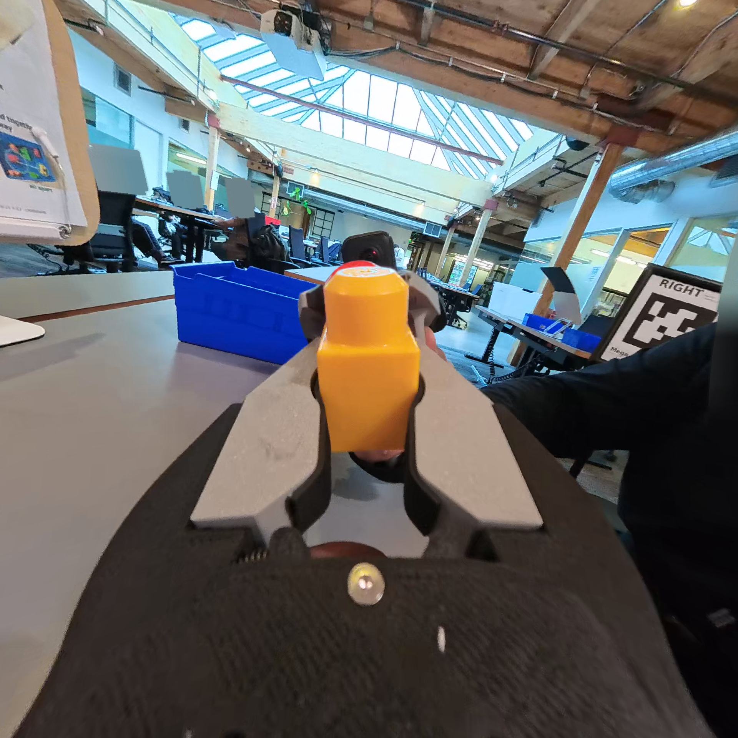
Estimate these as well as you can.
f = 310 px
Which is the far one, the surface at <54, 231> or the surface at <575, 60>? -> The surface at <575, 60>.
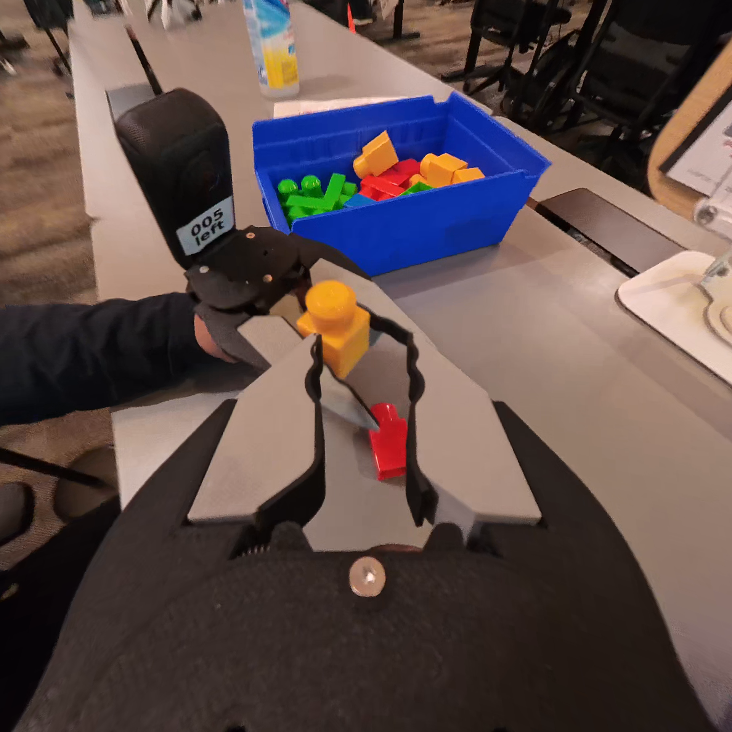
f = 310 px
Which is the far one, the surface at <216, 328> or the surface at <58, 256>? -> The surface at <58, 256>.
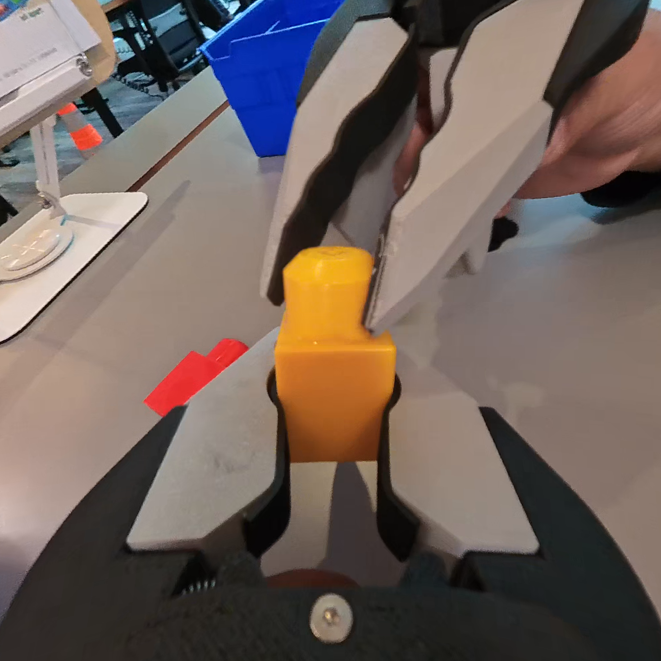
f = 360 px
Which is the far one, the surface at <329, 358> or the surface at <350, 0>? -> The surface at <350, 0>.
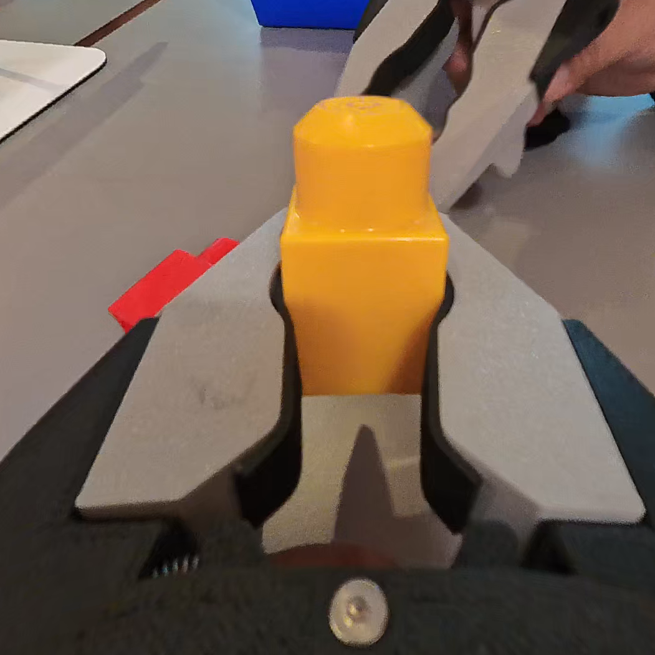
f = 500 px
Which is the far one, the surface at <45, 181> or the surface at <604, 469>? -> The surface at <45, 181>.
